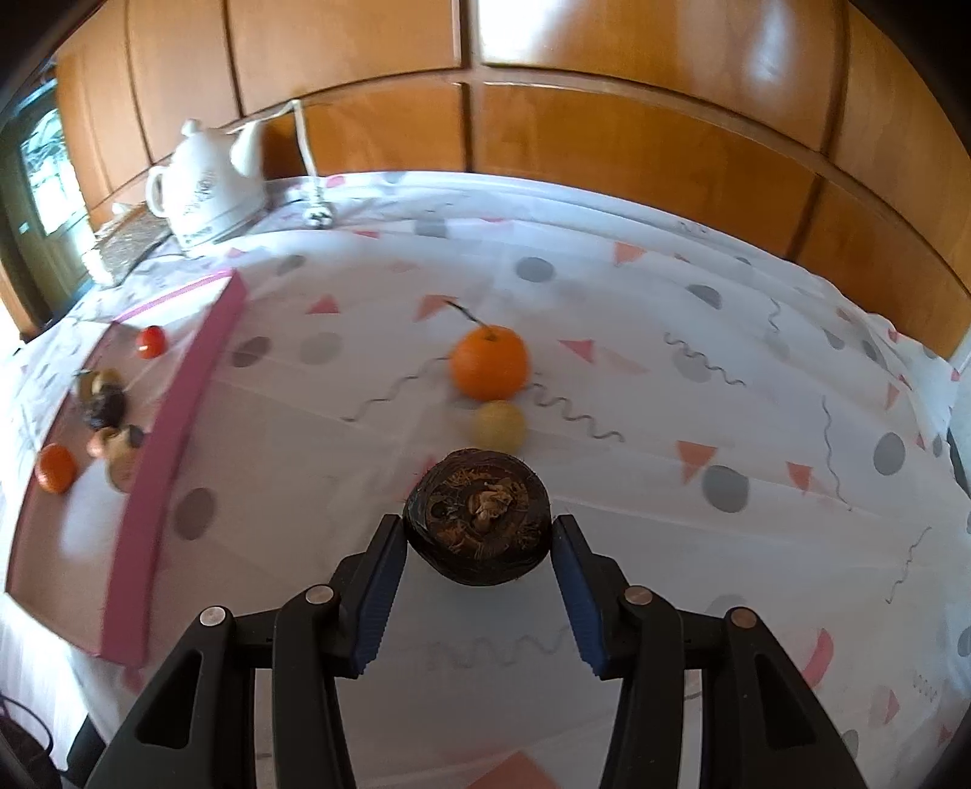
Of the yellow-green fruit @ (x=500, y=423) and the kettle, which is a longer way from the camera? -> the kettle
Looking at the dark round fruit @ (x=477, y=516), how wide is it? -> 0.045m
